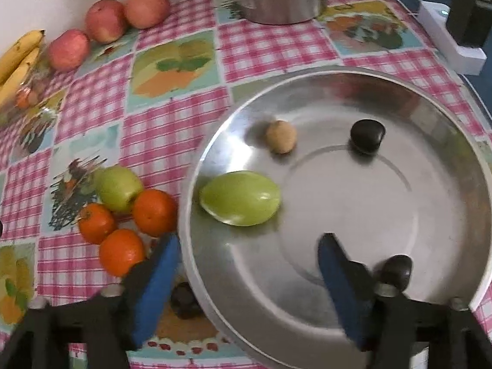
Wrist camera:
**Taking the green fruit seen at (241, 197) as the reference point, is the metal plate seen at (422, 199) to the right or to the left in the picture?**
Right.

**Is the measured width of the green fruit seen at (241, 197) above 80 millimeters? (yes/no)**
No.

